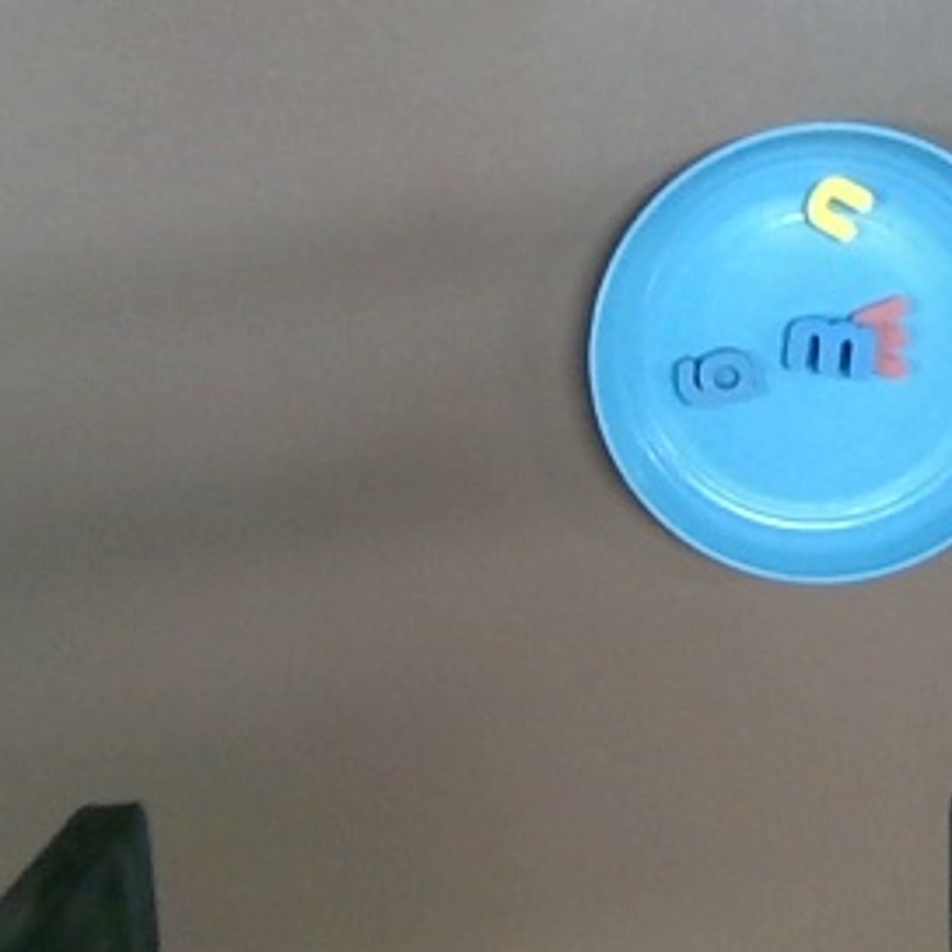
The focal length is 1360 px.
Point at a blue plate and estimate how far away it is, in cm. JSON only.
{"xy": [827, 327], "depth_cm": 58.4}
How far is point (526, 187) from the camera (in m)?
0.578
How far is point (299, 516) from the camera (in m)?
0.606
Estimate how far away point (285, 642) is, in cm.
61.8
